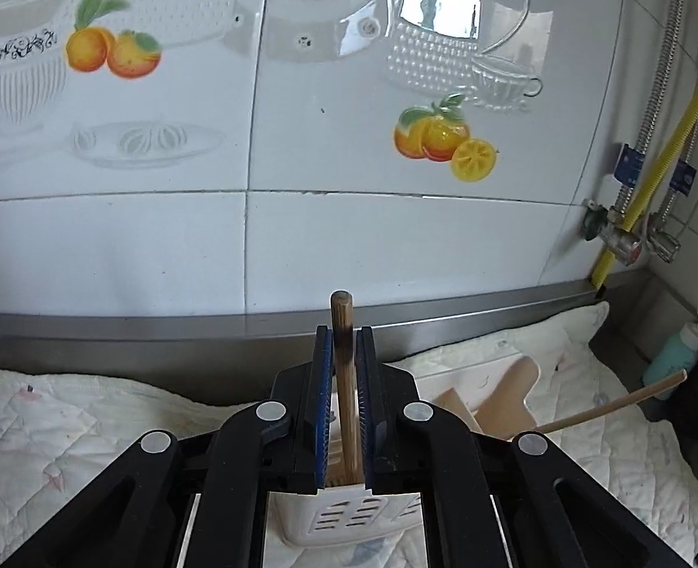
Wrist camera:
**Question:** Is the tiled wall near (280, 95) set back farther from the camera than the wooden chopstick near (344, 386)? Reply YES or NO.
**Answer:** YES

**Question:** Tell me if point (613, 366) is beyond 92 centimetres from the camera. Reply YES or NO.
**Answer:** NO

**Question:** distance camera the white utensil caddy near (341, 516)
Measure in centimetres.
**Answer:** 20.4

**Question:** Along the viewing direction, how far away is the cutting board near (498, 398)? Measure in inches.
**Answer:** 11.0

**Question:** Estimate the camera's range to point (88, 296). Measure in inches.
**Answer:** 9.7

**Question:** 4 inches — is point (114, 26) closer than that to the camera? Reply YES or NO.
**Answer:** NO

